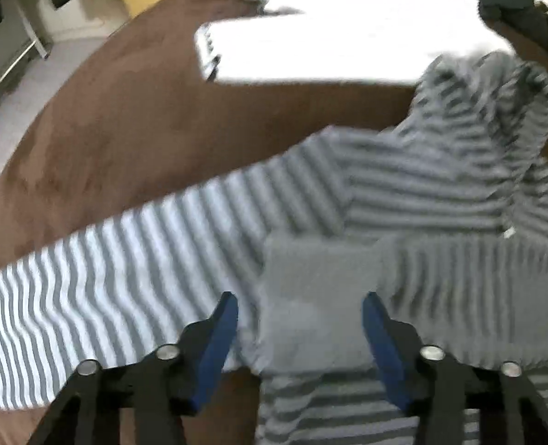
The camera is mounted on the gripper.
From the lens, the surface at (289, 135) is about 269 mm away.
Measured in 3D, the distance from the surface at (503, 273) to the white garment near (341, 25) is 365 mm.
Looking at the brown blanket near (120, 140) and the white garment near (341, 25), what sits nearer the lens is the brown blanket.
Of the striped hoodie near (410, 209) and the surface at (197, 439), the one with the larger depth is the striped hoodie near (410, 209).
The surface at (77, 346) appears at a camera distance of 168 mm.
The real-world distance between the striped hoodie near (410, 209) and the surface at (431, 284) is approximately 61 mm.
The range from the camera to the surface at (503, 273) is 182 mm.
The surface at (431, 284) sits 180 mm from the camera.
